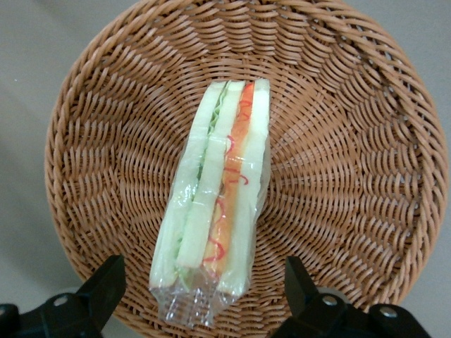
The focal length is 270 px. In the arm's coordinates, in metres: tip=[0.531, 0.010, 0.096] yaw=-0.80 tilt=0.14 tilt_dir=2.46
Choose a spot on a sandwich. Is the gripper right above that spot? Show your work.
Sandwich: at (215, 197)
Spot straight below the gripper: (207, 260)
Error right in the image ≈ 0.007 m
Error up in the image ≈ 0.042 m
Image right, in the arm's axes = (cos(yaw), sin(yaw)) = (cos(-0.80), sin(-0.80)) = (0.697, -0.717)
Image up, in the arm's axes = (-sin(yaw), cos(yaw)) = (0.717, 0.697)
Move = error right × image right + error up × image up = 0.007 × (0.697, -0.717) + 0.042 × (0.717, 0.697) = (0.035, 0.024) m
Target = tip + move = (0.531, 0.010) + (0.035, 0.024) = (0.566, 0.034) m
Distance to move = √(0.035² + 0.024²) = 0.042 m
Lined up (within 0.02 m)? 0.042 ≥ 0.02, so no
